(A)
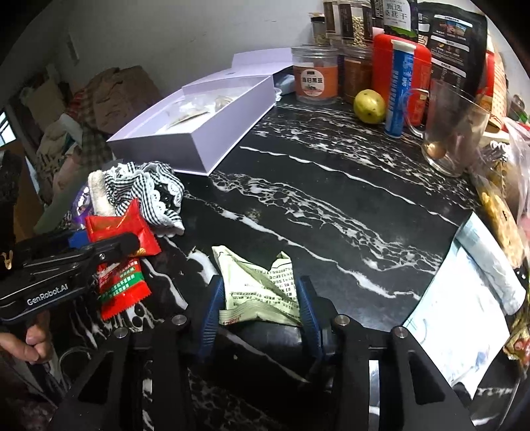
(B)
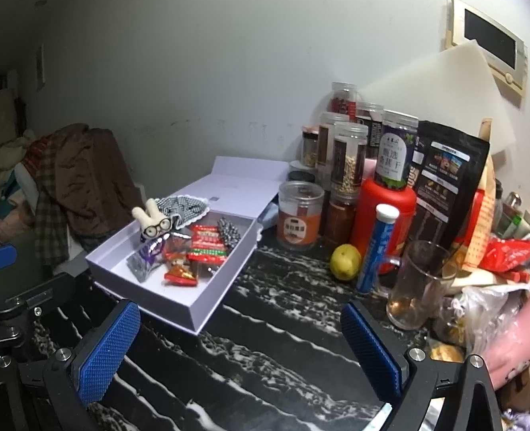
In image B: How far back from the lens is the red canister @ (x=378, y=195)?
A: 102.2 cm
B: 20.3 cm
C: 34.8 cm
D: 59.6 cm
C: 34.8 cm
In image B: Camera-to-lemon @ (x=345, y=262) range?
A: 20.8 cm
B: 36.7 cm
B: 36.7 cm
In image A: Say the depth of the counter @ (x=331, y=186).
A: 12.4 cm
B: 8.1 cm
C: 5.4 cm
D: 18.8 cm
D: 18.8 cm
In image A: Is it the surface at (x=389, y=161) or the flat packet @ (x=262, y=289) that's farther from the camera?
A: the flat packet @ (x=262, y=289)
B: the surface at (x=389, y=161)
B: the surface at (x=389, y=161)
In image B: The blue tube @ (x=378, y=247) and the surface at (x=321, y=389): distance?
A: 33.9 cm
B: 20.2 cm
B: 20.2 cm
